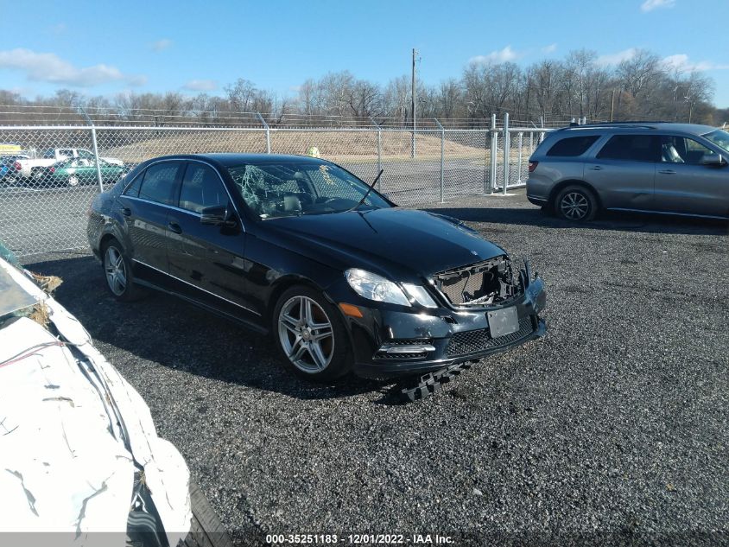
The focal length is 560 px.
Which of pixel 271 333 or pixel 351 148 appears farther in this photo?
pixel 351 148

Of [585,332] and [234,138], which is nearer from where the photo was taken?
[585,332]

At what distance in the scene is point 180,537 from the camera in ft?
6.01

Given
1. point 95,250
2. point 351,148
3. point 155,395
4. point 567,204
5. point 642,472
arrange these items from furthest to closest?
point 351,148 → point 567,204 → point 95,250 → point 155,395 → point 642,472

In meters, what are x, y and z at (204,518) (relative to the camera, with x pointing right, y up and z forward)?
(-0.65, -1.00, 2.27)

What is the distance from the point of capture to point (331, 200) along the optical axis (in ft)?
15.9

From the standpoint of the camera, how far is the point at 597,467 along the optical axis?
2.92 metres

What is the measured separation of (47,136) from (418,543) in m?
10.4

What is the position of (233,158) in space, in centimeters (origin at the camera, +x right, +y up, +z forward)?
(-116, 102, 493)

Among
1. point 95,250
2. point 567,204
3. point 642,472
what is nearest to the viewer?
point 642,472

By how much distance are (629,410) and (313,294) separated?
7.05 feet

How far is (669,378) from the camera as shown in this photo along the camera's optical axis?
13.0 feet

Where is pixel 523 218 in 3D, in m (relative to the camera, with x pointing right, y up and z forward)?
(3.23, 1.12, 11.27)

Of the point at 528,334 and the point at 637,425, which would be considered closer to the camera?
the point at 637,425

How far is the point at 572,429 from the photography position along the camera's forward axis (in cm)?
329

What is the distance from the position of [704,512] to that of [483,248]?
2.10m

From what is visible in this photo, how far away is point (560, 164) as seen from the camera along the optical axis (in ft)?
34.9

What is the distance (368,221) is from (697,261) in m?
5.39

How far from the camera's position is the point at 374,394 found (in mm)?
3729

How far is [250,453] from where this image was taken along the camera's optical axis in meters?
3.06

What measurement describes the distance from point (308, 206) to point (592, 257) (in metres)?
4.72

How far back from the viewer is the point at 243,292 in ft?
13.8

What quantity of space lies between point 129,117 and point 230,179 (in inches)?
321
